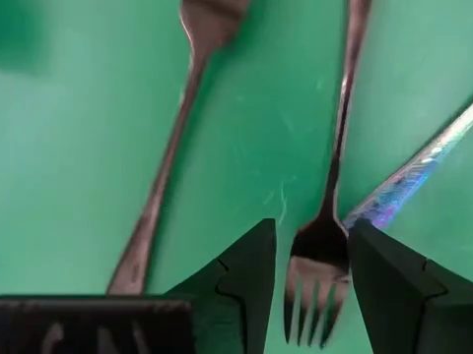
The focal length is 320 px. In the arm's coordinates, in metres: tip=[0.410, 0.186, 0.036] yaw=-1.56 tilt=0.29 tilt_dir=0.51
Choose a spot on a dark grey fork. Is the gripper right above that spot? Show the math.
Dark grey fork: pixel (322, 251)
Where the gripper would land: (316, 212)
Offset right in the picture ≈ 0.003 m
Offset up in the picture ≈ -0.017 m
Picture right, in the arm's axes = (cos(yaw), sin(yaw)) = (cos(-1.56), sin(-1.56)) = (0.011, -1.000)
Picture up, in the arm's axes = (-sin(yaw), cos(yaw)) = (1.000, 0.011)
Move = offset right · picture right + offset up · picture up = 0.003 · (0.011, -1.000) + (-0.017) · (1.000, 0.011) = (-0.017, -0.003) m
Target = tip + move = (0.410, 0.186) + (-0.017, -0.003) = (0.393, 0.183) m
Distance to move = √((-0.017)² + (-0.003)²) = 0.017 m
Lined up (within 0.02 m)? 0.017 < 0.02, so yes
